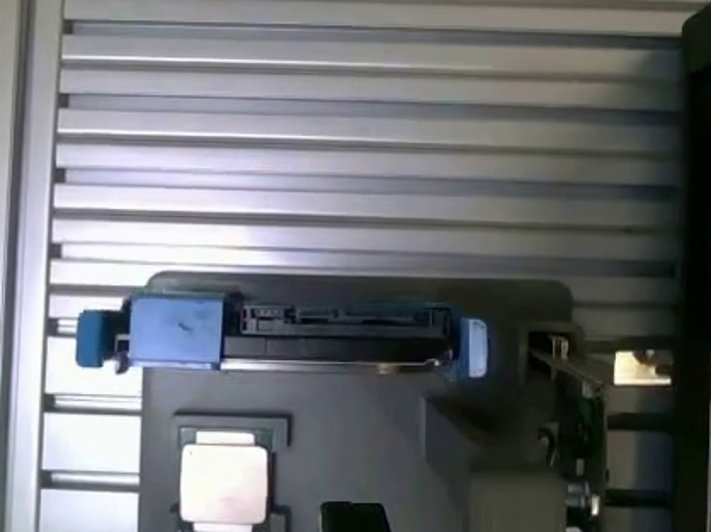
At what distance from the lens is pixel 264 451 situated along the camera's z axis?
324mm

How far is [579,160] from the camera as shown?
0.363m

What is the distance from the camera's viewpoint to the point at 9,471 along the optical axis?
33.8 centimetres

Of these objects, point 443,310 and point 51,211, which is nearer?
point 443,310

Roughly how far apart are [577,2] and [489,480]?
271 mm

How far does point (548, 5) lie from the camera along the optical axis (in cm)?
36.5

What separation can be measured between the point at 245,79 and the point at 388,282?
132mm

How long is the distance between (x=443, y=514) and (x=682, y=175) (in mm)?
209

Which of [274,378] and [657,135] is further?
[657,135]

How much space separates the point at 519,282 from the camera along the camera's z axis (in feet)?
1.157

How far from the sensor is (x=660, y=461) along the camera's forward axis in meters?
0.358

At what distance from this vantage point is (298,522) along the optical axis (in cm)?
33.7

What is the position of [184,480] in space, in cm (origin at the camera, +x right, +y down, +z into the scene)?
(-8.3, 10.4, 32.0)

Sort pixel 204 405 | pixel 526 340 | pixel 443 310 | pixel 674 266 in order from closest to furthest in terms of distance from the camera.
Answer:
pixel 443 310 → pixel 526 340 → pixel 204 405 → pixel 674 266

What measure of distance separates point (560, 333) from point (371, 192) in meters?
0.117

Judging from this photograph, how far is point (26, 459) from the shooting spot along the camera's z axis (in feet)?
1.099

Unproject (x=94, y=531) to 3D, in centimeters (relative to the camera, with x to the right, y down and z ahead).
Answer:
(-13.6, 13.8, 33.6)

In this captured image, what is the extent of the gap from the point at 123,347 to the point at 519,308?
0.726 ft

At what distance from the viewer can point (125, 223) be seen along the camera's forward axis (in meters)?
0.345

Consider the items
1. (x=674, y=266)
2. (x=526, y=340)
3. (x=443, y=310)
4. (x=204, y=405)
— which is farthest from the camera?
(x=674, y=266)

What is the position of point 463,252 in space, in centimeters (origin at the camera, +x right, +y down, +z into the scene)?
(5.6, -0.7, 35.7)

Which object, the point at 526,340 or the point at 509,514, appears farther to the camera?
the point at 526,340
